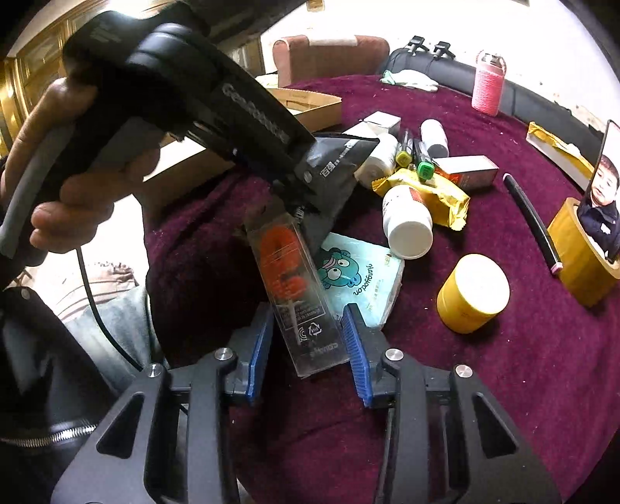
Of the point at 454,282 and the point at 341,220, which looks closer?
the point at 454,282

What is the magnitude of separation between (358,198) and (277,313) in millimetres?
127

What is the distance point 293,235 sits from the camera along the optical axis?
12.9 cm

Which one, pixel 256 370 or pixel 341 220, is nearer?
pixel 256 370

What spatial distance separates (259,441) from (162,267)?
0.145m

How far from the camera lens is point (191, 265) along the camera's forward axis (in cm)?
16.5

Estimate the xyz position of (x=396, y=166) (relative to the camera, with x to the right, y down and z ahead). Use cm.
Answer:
(8.0, -7.8, 19.4)

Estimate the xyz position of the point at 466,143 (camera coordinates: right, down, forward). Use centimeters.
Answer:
(24.1, -16.7, 27.7)

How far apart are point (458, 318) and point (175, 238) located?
0.217m

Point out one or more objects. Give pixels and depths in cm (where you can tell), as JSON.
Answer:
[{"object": "clear plastic package", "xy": [298, 295]}, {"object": "tissue pack", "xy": [364, 279], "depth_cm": 13.1}]

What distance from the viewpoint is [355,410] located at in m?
0.097

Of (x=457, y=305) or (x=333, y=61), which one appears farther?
(x=333, y=61)

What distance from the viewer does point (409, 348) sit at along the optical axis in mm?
116

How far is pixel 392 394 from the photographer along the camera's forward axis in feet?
0.209

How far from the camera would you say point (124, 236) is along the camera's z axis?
3.625 ft

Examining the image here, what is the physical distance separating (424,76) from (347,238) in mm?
719

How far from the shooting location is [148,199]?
0.611 ft

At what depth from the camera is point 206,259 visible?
168 mm
